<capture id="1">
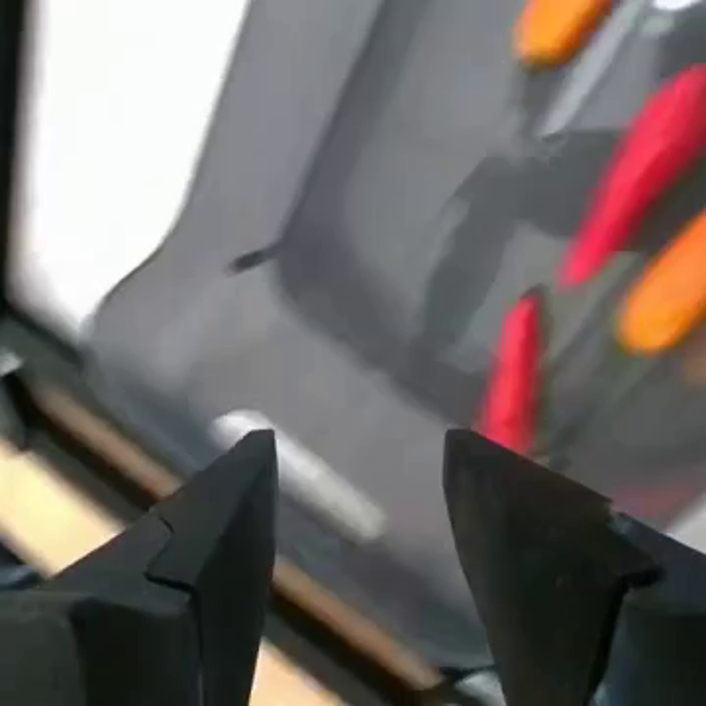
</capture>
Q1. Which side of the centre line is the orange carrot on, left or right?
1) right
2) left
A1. 1)

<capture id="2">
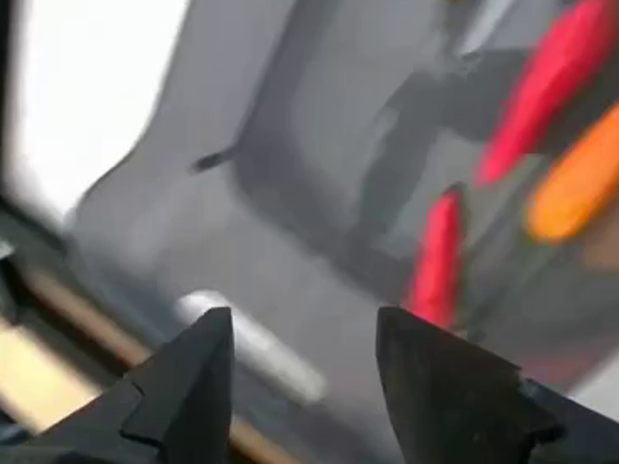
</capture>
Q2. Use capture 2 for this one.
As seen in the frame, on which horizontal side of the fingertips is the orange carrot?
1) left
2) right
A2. 2)

